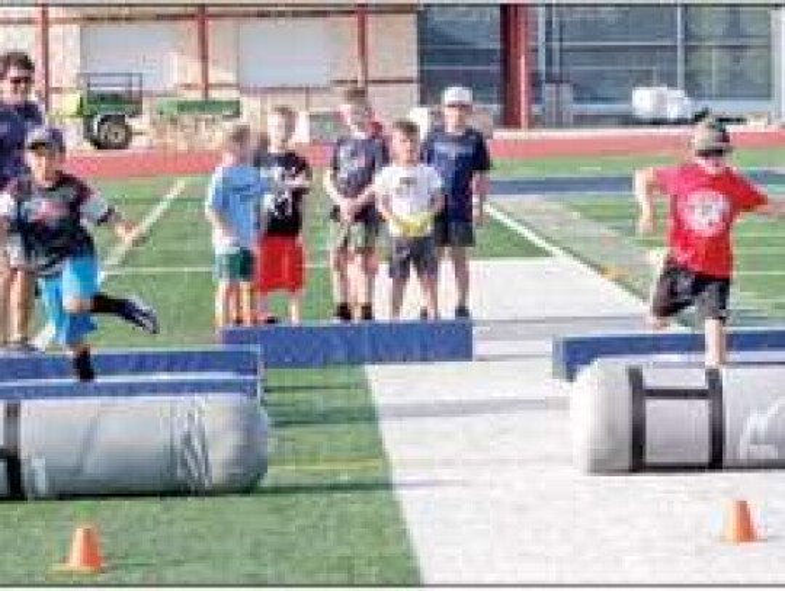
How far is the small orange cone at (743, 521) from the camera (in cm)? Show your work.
Edges: (740, 499), (740, 543)
Actual size ≈ 16.1 cm
Size in the image = 543 - 499 = 44 px
Focal length ≈ 2750 px
Distance from the camera = focal length * actual size / size in the image = 2750 * 16.1 / 44 = 1006.3 cm
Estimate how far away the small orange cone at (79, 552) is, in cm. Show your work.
Edges: (55, 566), (104, 566)
Actual size ≈ 17.2 cm
Size in the image = 104 - 55 = 49 px
Distance from the camera = focal length * actual size / size in the image = 2750 * 17.2 / 49 = 965.3 cm
